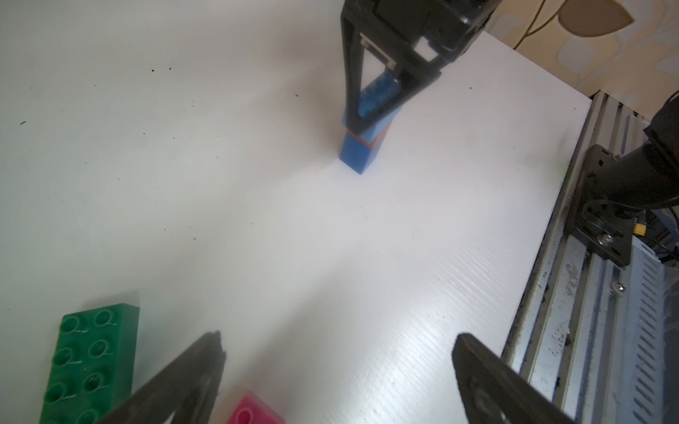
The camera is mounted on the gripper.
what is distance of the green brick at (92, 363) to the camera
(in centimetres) ~13.8 cm
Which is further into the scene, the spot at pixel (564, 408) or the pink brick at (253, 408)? the spot at pixel (564, 408)
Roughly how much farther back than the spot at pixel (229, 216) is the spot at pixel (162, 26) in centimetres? ~9.5 cm
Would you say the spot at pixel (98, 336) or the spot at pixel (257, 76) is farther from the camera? the spot at pixel (257, 76)
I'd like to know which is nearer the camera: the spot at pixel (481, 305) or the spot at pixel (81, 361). the spot at pixel (81, 361)
